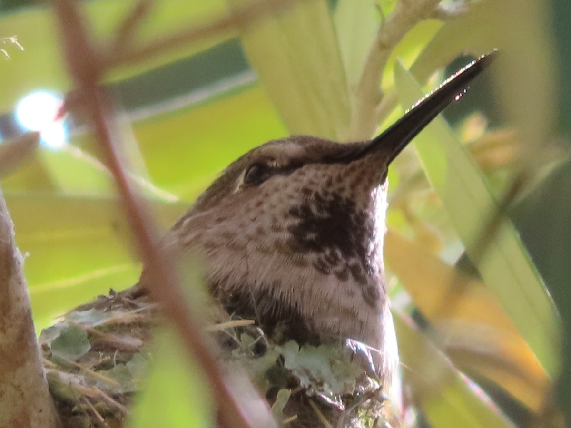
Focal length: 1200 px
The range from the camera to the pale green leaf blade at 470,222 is 131 mm.
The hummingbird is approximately 26 mm in width.
